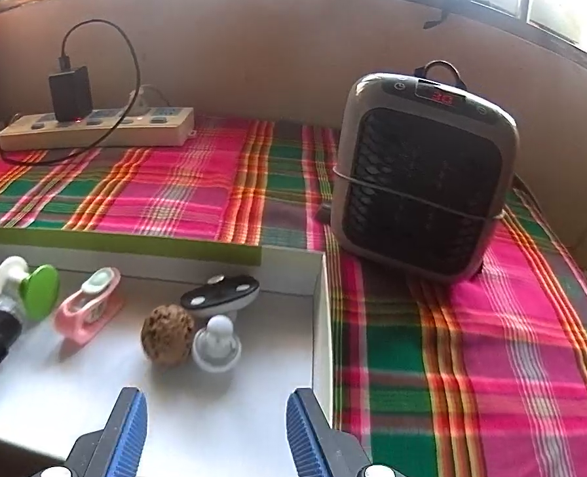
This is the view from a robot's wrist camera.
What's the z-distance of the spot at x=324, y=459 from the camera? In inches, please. 3.2 inches
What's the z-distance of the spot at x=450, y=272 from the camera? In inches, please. 10.5 inches
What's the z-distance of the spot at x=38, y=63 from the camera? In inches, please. 18.9 inches
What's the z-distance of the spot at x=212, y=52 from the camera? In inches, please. 19.4 inches
